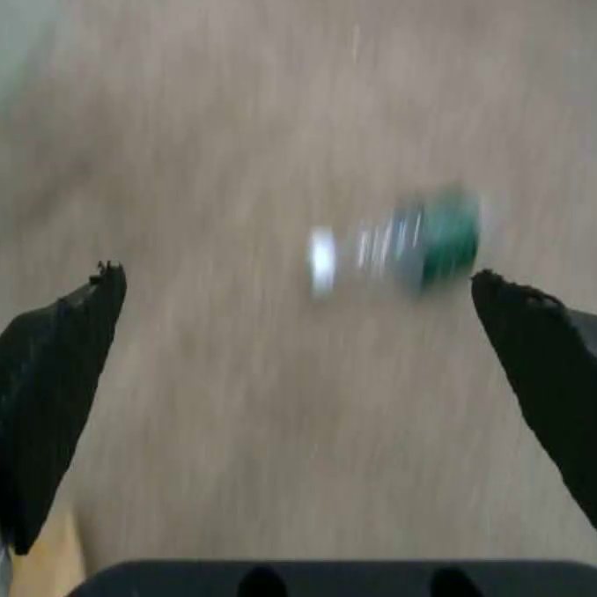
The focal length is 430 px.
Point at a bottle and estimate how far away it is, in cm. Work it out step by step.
Pixel: (423, 245)
Endpoints: (311, 278), (479, 226)
Size in the image = √((479 − 311)² + (278 − 226)²) = 176 px
Physical size ≈ 15.0 cm
Distance = focal length × physical size / size in the image = 430 × 15.0 / 176 = 36.6 cm
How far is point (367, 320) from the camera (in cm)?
37.3
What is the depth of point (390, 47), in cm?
58.2
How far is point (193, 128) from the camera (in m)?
0.474
